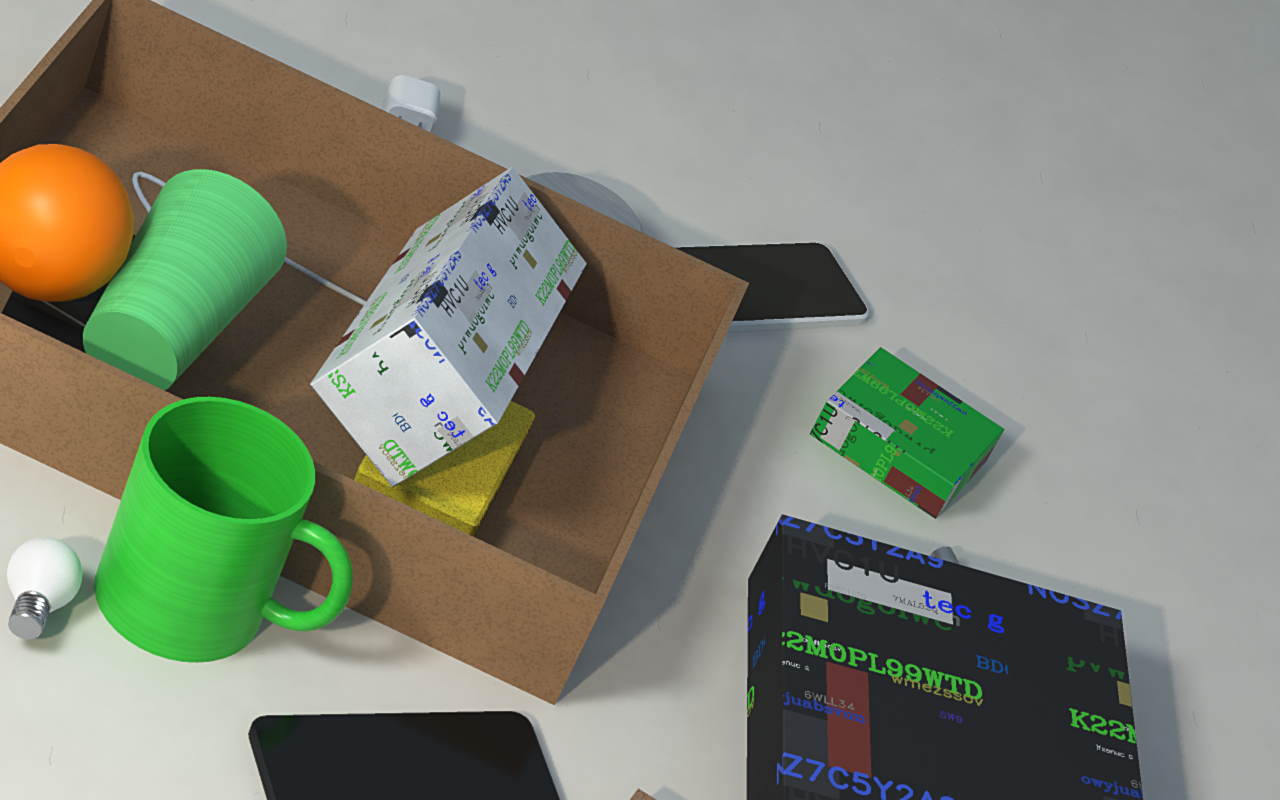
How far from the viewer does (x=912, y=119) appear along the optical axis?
7.165 feet

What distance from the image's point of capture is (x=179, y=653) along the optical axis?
5.257ft

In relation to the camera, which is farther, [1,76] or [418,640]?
[1,76]

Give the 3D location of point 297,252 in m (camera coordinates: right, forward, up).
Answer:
(-0.193, 1.860, 0.083)

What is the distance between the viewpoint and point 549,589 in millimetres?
1629

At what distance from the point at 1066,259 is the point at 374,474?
1.968 feet

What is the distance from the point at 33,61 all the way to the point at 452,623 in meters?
0.473

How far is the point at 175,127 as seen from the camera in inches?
74.85

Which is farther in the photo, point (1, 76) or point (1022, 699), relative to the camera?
point (1, 76)

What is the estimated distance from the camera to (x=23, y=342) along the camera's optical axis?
5.349ft

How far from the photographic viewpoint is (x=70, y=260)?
1.647 meters

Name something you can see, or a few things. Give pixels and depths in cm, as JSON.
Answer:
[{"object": "bulb", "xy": [41, 583], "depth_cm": 157.3}]

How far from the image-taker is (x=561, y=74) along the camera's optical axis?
6.832 ft

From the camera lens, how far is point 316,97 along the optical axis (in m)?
1.863

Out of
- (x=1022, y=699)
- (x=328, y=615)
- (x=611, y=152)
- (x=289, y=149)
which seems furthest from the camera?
(x=611, y=152)

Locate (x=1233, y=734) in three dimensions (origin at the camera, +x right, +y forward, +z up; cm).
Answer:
(33.1, 183.8, -18.6)

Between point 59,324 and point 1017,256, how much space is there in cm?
67.6

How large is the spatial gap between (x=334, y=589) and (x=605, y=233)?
35.2cm
